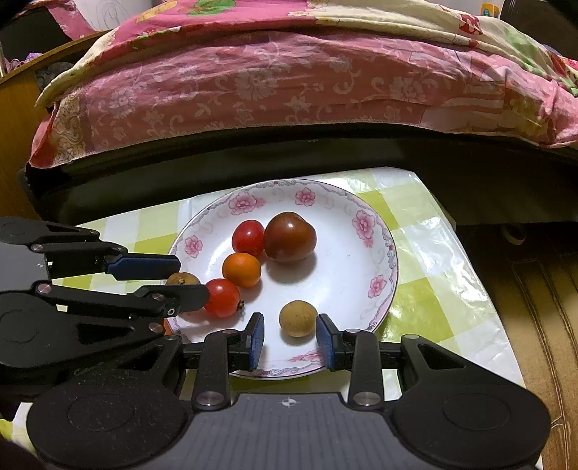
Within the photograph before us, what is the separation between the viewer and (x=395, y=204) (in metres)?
0.255

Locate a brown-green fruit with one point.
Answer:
(182, 278)

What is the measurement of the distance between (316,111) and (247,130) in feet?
0.256

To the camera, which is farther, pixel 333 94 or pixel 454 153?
pixel 454 153

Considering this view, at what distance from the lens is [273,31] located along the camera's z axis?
0.705 feet

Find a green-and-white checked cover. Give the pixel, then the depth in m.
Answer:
[434, 289], 0.194 m

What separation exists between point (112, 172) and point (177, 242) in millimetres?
176

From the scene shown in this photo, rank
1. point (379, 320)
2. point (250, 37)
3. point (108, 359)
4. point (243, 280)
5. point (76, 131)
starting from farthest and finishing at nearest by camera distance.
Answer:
point (76, 131), point (250, 37), point (243, 280), point (379, 320), point (108, 359)

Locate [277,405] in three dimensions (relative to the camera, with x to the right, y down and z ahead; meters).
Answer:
(-0.003, 0.035, 0.055)

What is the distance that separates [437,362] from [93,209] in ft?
1.392

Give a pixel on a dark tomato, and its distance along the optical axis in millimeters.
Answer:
(290, 236), 199 millimeters

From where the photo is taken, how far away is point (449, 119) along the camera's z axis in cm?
24.2

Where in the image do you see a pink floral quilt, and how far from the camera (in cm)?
(289, 83), 23.2 cm

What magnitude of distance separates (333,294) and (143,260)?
13.8cm

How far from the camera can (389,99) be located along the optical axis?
0.784 ft

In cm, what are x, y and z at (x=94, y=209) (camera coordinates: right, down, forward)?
(-28.7, -6.5, 31.1)

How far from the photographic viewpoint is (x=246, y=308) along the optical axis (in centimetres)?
20.2

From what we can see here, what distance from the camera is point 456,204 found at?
0.329 m

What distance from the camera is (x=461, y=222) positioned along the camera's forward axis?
0.353m

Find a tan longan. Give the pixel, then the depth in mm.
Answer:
(298, 318), 159 mm

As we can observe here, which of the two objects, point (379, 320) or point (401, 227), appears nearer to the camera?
point (379, 320)

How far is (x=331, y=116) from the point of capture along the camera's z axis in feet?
0.845

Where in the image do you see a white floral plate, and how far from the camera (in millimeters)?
(383, 246), 194 millimeters
